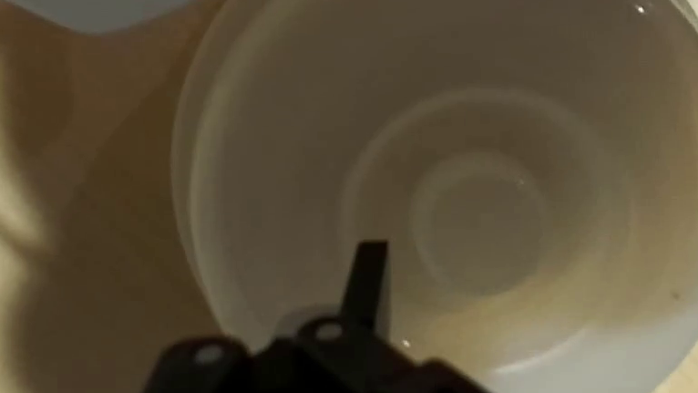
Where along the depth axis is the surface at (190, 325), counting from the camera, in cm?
26.4
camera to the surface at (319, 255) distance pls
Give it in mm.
212
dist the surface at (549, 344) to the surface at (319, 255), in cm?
8.0
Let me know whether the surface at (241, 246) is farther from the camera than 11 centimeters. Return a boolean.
True
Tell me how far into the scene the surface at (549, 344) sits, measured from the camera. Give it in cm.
21.3
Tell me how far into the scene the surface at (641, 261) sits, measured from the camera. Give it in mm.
204
